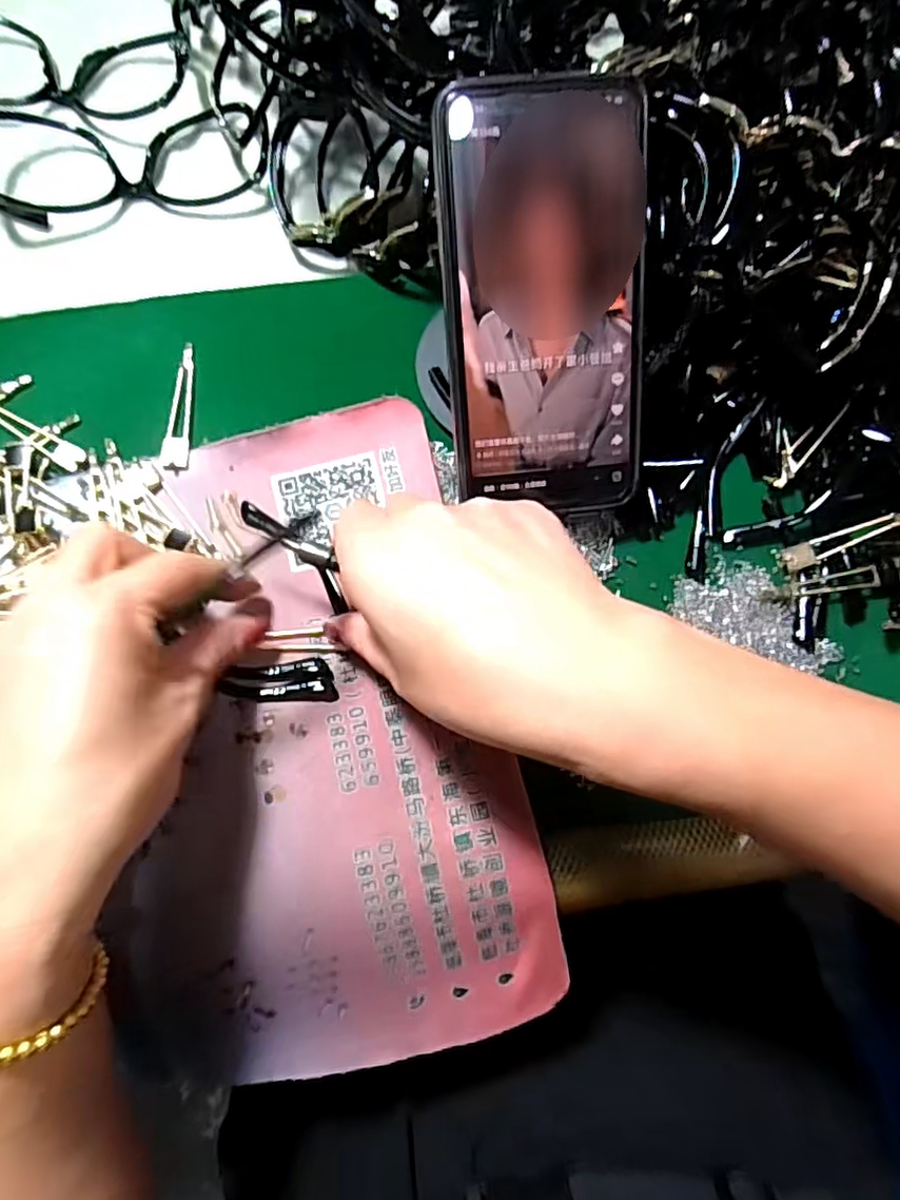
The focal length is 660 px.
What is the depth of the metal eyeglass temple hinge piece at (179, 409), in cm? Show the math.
Edge pixels: (191, 344), (171, 471)
Physical size across the line of sight ≈ 6.1 cm
Size in the image = sqrt((191 - 171)^2 + (471 - 344)^2) = 129 px
Depth = focal length * physical size / size in the image = 660 * 6.1 / 129 = 31.2 cm
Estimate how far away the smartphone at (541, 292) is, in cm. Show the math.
Edge pixels: (556, 74), (556, 513)
Physical size across the line of sight ≈ 17.4 cm
Size in the image = 513 - 74 = 439 px
Depth = focal length * physical size / size in the image = 660 * 17.4 / 439 = 26.2 cm
